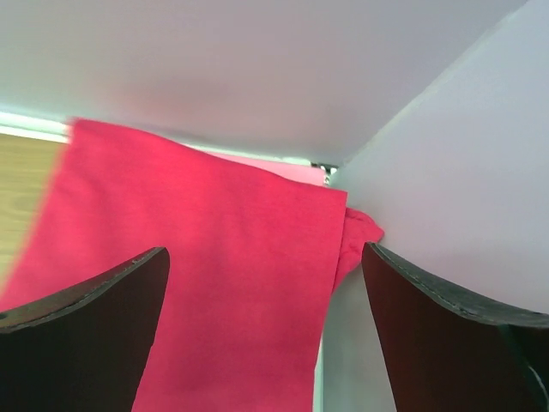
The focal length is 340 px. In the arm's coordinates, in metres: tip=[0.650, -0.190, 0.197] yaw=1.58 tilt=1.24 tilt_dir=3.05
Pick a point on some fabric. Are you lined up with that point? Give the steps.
Fabric: at (262, 244)
Where the gripper would land if lowered straight down: (228, 284)
Error right in the image ~ 0.024 m
Error up in the image ~ 0.031 m
Image right, in the arm's axes = (cos(yaw), sin(yaw)) = (cos(1.58), sin(1.58)) = (-0.009, 1.000)
Image up, in the arm's axes = (-sin(yaw), cos(yaw)) = (-1.000, -0.009)
Move = error right * image right + error up * image up = 0.024 * (-0.009, 1.000) + 0.031 * (-1.000, -0.009) = (-0.031, 0.024) m
Goal = tip + move = (0.650, -0.190) + (-0.031, 0.024) = (0.619, -0.166) m
Length of the move = sqrt((-0.031)**2 + 0.024**2) = 0.039 m
Lined up (within 0.02 m)? 0.039 >= 0.02, so no
